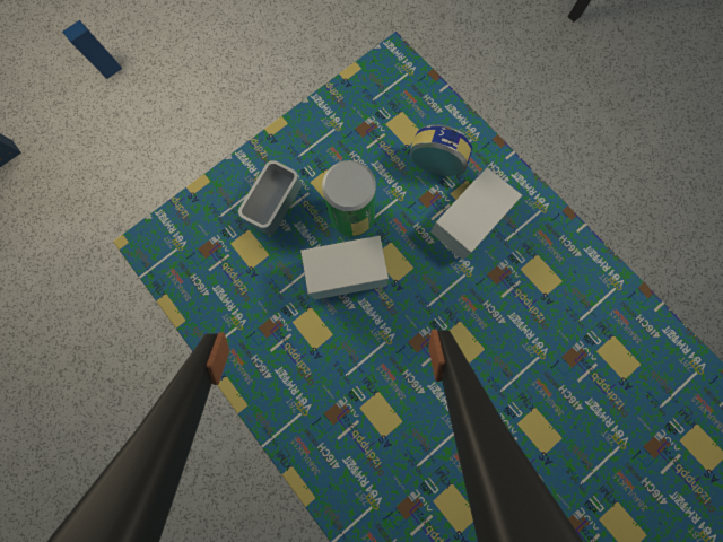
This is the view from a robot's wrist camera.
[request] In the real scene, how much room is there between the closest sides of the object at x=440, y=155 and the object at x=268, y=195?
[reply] 0.167m.
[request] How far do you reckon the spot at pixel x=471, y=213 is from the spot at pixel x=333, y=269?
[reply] 0.206m.
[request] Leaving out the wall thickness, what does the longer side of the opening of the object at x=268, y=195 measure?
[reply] 0.090m.
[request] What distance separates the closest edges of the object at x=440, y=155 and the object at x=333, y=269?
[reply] 0.137m.
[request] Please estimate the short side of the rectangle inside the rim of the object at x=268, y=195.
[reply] 0.043m.
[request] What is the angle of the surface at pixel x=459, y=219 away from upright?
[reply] 90°.
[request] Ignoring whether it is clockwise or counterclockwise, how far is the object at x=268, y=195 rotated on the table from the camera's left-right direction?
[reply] 62°.
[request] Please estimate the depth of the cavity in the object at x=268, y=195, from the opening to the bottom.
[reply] 0.030m.
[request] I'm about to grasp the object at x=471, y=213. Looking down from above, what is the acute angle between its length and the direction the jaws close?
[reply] 47°.
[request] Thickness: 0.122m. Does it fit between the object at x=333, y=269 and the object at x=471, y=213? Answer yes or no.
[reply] No.
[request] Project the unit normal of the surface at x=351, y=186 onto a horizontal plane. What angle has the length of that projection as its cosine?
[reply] 90°.
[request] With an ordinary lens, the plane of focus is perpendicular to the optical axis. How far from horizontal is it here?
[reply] 11°.
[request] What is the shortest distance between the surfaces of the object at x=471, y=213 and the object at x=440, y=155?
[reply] 0.021m.
